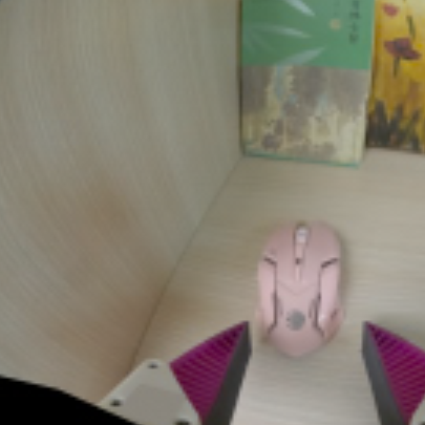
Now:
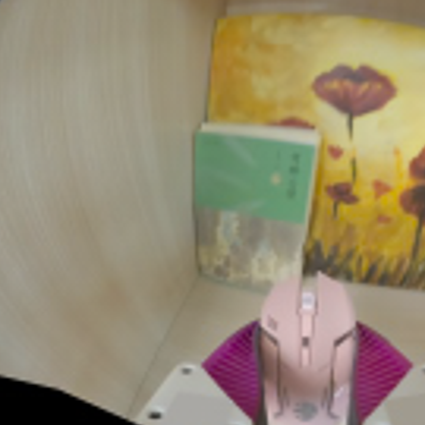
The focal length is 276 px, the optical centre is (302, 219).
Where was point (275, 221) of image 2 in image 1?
[336, 70]
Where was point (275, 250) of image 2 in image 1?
[337, 103]
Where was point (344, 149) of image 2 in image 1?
[399, 7]
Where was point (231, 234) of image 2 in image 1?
[284, 92]
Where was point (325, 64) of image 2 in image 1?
out of view
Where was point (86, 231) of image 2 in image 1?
[125, 34]
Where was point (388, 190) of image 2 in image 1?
out of view
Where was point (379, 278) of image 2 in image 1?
out of view
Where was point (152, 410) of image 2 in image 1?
on the gripper
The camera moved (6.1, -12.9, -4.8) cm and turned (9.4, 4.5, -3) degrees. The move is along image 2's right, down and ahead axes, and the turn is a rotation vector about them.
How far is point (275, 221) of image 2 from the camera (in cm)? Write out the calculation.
Same point in image 1: (336, 70)
Lens distortion: too large to triangulate
Depth ≈ 37.0 cm
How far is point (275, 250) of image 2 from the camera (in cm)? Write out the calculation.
Same point in image 1: (337, 103)
Lens distortion: too large to triangulate
Depth ≈ 38.7 cm
